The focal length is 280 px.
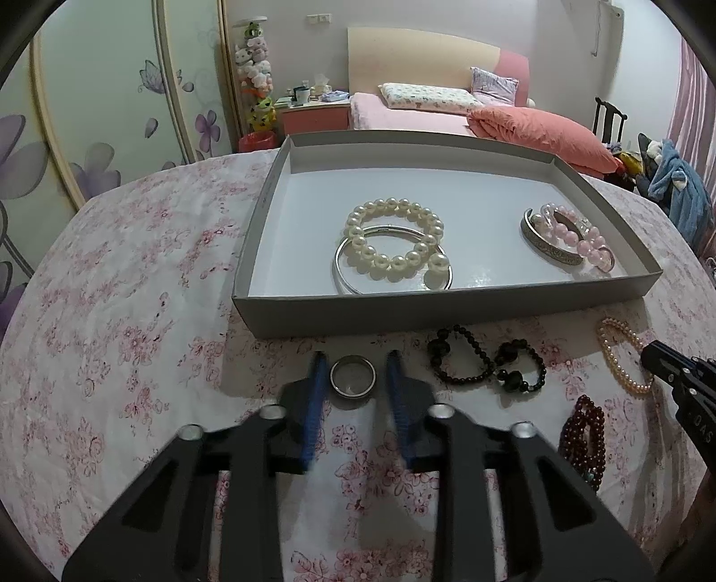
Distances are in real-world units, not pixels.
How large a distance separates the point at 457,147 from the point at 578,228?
0.15 metres

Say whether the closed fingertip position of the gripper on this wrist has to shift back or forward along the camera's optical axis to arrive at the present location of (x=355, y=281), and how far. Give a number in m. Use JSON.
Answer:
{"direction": "forward", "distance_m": 0.031}

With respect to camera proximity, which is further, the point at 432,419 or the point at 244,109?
the point at 244,109

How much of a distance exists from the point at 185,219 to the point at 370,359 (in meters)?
0.21

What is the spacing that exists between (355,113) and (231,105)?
1.00 meters

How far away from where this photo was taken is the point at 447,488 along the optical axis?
1.88 inches

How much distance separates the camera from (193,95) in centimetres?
105.2

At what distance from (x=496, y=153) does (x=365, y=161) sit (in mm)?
155

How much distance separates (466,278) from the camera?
0.535 ft

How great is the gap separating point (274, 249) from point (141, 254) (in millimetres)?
133

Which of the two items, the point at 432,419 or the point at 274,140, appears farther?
the point at 274,140

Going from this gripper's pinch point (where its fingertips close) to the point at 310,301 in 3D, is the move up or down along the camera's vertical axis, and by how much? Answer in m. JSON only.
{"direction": "up", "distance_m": 0.030}

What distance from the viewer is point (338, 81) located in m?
1.61

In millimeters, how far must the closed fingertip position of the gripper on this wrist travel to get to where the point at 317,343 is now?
22

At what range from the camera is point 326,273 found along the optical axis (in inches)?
6.51

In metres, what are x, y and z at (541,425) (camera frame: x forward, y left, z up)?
(0.104, -0.092, -0.067)

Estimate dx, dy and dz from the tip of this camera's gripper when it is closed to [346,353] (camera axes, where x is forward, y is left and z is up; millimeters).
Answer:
(4, 5, 4)

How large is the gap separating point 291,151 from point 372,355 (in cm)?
21.7

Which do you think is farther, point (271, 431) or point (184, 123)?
point (184, 123)

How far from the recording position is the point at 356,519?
0.275 ft

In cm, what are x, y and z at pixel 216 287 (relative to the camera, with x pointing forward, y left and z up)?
(16.0, 9.0, 0.2)

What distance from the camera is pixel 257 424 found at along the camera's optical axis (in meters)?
0.07

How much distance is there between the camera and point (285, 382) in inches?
4.86

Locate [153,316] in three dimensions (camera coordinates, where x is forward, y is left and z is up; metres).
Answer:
(0.145, 0.134, -0.017)

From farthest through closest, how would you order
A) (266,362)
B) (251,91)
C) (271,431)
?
1. (251,91)
2. (266,362)
3. (271,431)

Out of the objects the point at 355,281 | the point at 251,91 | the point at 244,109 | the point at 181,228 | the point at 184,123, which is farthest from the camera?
the point at 244,109

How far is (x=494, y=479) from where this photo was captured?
9.0 cm
